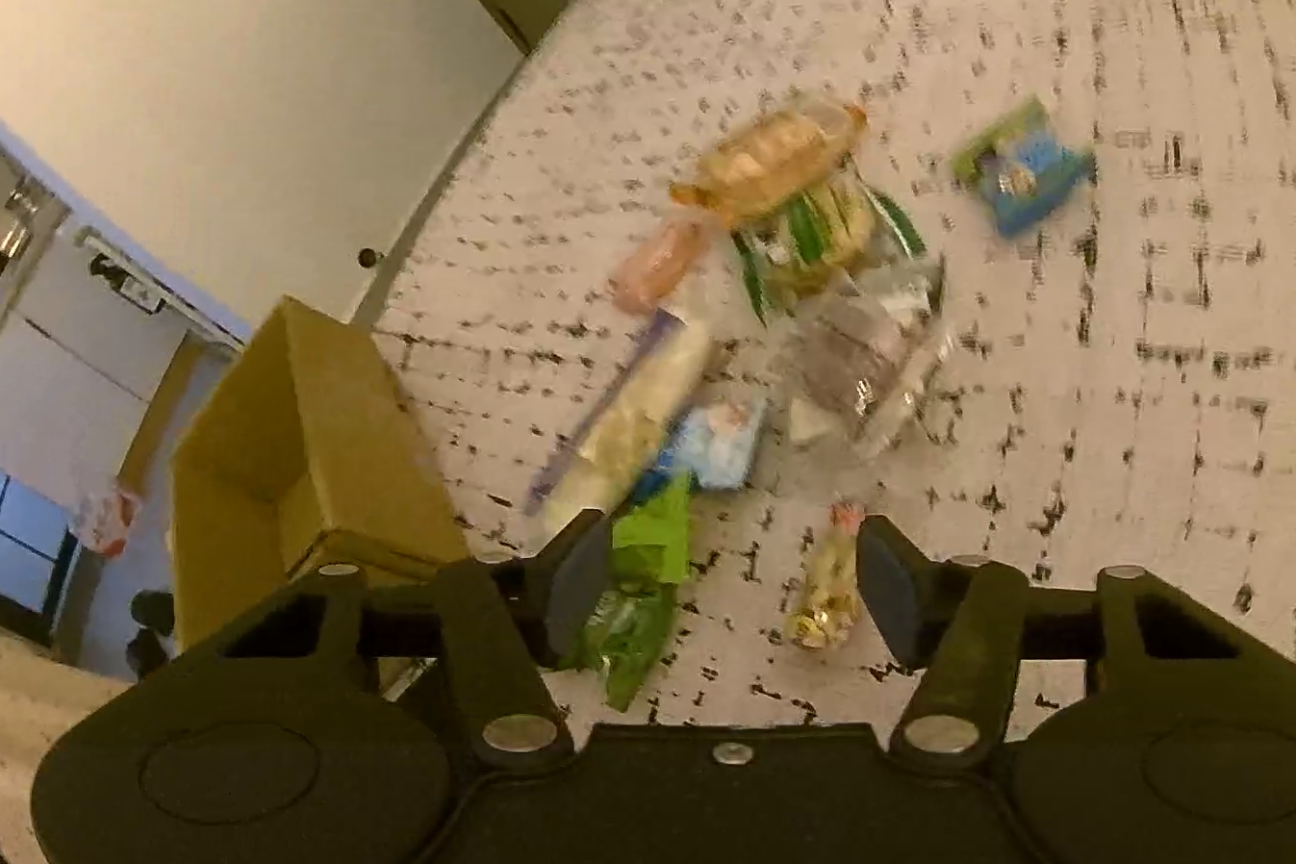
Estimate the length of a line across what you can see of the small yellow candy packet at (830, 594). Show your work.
Physical size ≈ 4.9 cm
Opposite edges: (815, 650), (856, 504)
Size in the image = √((856 − 815)² + (650 − 504)²) = 152 px
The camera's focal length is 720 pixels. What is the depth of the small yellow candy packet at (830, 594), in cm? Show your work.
Depth = focal length × physical size ÷ size in the image = 720 × 4.9 ÷ 152 = 23.2 cm
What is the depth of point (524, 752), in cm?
5.2
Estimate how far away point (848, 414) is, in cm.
23.0
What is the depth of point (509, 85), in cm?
160.7
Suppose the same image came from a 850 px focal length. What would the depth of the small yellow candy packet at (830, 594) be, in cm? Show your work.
Depth = focal length × physical size ÷ size in the image = 850 × 4.9 ÷ 152 = 27.4 cm
